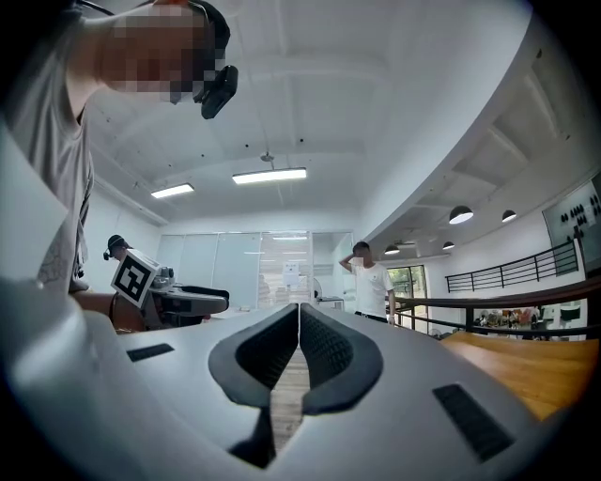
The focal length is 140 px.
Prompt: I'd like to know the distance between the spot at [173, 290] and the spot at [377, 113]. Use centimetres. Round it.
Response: That's roughly 290 centimetres.

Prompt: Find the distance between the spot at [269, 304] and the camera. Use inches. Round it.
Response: Its depth is about 101 inches.

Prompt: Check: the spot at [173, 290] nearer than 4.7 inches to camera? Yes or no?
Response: No.

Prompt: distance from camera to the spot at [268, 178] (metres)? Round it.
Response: Its depth is about 2.08 metres.

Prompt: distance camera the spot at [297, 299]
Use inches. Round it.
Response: Estimated at 102 inches.

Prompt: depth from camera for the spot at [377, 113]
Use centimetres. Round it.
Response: The camera is 166 centimetres from the spot at [377, 113].

